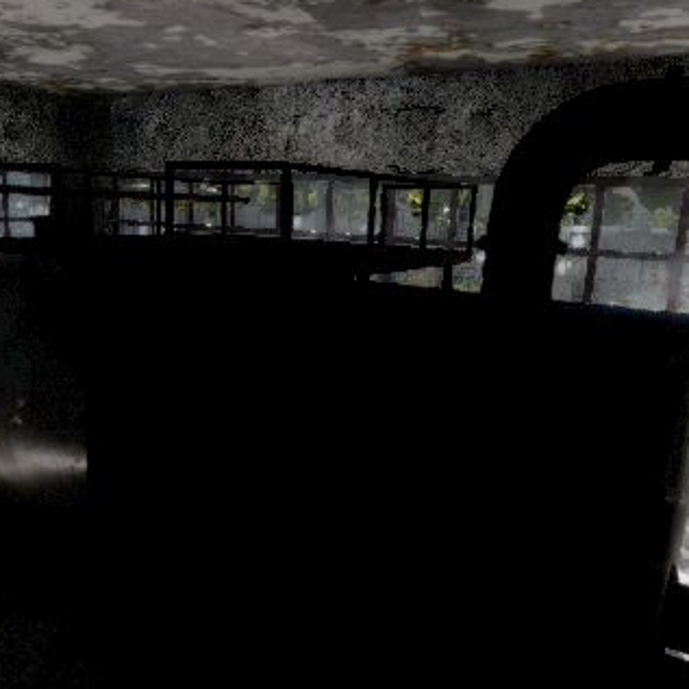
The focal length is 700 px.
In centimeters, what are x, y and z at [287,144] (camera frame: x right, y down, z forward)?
(-125, -426, 1498)

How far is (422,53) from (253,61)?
10.2ft

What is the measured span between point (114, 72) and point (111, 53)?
2.02 m

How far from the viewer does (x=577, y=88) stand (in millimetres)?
11898

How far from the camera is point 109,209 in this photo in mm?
18106

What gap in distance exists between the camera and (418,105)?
13360mm

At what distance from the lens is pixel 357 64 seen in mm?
12474

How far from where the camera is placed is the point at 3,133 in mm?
16199

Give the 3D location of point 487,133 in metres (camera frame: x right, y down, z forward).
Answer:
(2.54, -3.77, 12.76)

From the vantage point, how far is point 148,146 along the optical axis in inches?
672

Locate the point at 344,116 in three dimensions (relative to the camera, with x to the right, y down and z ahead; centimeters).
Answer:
(-4, -458, 1420)

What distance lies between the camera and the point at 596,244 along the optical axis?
1211cm

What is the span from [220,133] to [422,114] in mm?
5008

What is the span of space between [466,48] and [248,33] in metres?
3.36

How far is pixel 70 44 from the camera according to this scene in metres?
11.6

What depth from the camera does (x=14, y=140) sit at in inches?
648
